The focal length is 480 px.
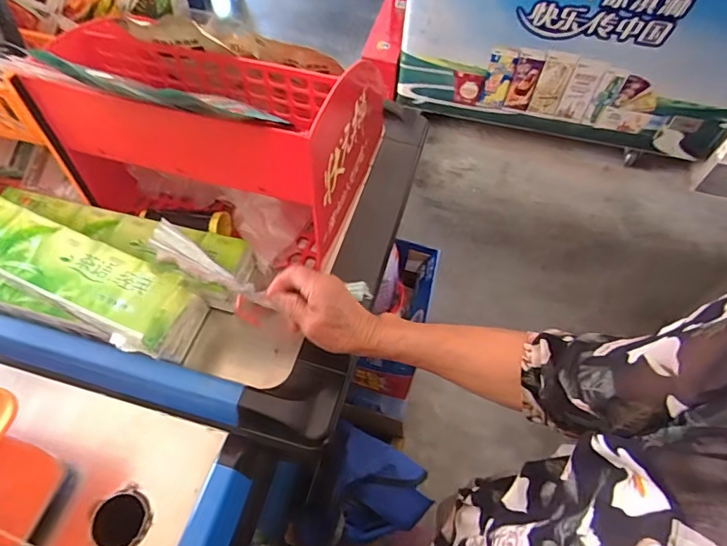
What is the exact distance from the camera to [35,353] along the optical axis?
21.07 inches

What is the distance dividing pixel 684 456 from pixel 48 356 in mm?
589

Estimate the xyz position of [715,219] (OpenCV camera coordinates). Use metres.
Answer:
(1.309, -0.200, 1.771)

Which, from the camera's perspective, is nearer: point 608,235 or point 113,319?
point 113,319

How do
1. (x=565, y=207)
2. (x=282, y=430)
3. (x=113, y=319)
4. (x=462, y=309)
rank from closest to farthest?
(x=113, y=319) < (x=282, y=430) < (x=462, y=309) < (x=565, y=207)

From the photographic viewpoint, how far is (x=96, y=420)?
505 mm

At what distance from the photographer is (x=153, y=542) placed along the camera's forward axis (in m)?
0.441

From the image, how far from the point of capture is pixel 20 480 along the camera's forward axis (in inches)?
16.40

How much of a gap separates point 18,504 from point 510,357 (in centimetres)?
45.4

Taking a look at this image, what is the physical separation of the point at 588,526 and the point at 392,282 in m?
0.739

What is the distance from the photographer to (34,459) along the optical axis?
42.9cm

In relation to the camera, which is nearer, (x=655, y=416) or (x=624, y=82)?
(x=655, y=416)

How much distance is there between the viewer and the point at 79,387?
52.3 centimetres

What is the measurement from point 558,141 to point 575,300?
26.18 inches

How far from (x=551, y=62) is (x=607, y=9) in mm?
219

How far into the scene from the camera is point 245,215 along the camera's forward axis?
0.612m

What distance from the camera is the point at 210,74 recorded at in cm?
52.3

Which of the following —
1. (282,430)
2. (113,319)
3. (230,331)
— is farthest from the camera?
(230,331)

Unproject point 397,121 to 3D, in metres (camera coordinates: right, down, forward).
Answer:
(0.056, -0.247, 0.776)

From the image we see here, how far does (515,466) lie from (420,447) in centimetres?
27.1

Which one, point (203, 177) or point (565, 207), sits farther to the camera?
point (565, 207)

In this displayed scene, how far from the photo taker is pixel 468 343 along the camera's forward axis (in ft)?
1.497

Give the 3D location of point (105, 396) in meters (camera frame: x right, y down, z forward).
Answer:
(-0.280, 0.134, 0.517)
